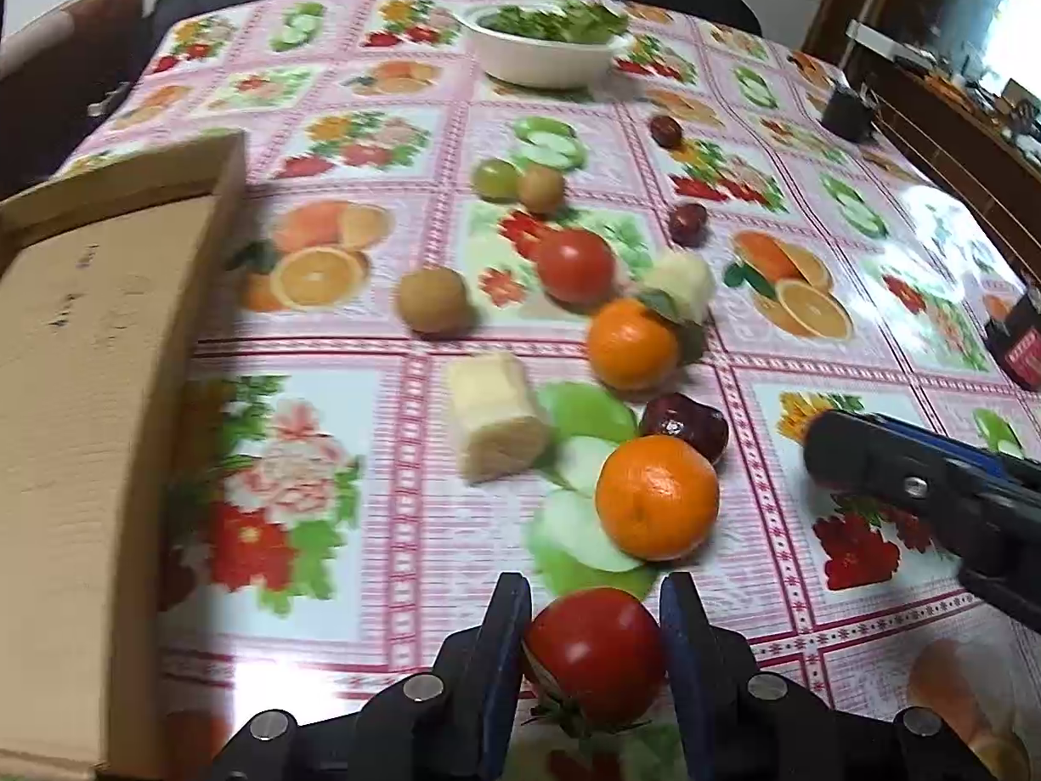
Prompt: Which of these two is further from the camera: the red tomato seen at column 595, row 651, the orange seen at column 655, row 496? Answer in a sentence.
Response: Measured from the camera, the farther of the red tomato seen at column 595, row 651 and the orange seen at column 655, row 496 is the orange.

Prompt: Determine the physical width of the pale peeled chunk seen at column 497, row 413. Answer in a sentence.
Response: To grasp the pale peeled chunk seen at column 497, row 413, the gripper must open about 0.026 metres.

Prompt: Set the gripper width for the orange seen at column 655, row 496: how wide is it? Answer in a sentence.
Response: For the orange seen at column 655, row 496, the width is 0.036 metres.

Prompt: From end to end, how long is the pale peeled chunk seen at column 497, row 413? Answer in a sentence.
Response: Along its longest axis, the pale peeled chunk seen at column 497, row 413 measures 0.038 metres.

